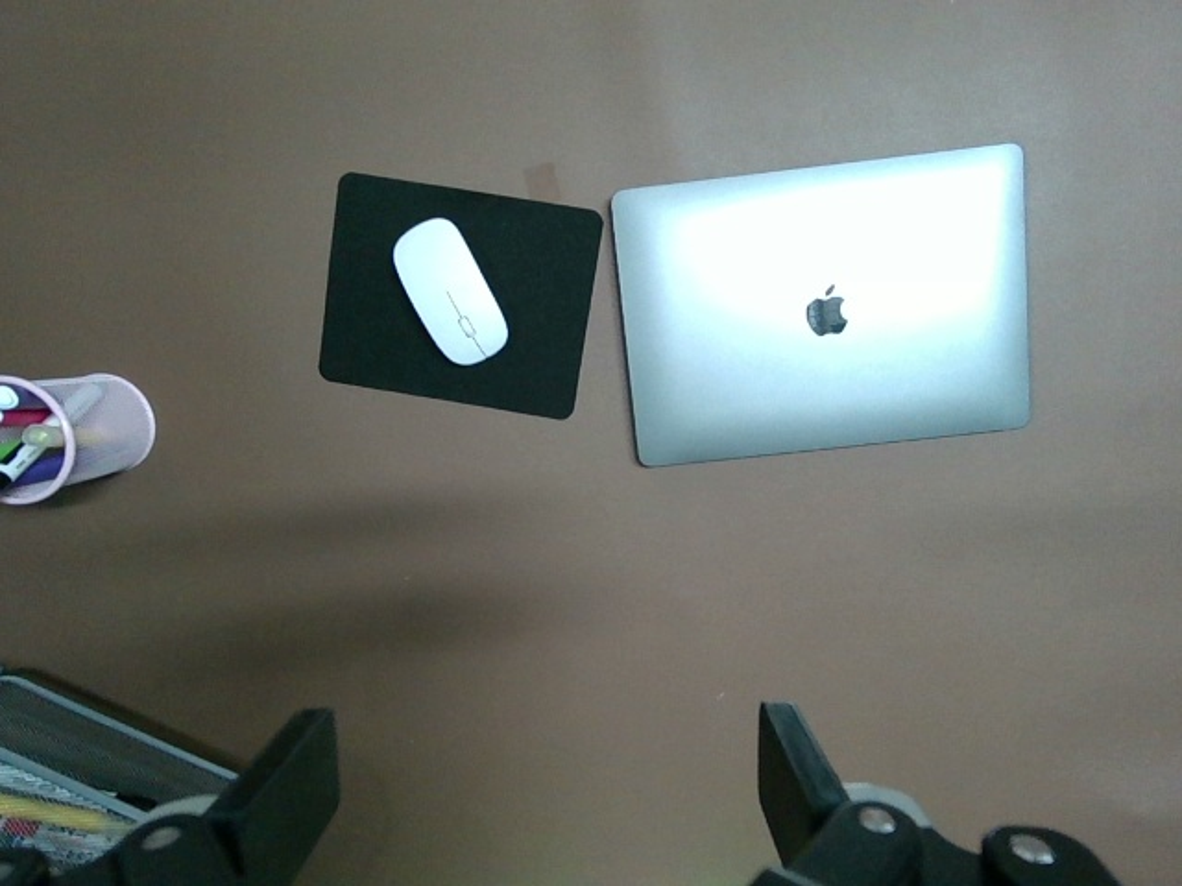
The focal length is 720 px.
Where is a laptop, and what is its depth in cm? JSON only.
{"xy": [826, 305], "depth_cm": 53.8}
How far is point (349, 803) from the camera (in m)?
0.623
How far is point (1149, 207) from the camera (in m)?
0.523
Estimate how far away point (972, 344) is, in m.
0.537
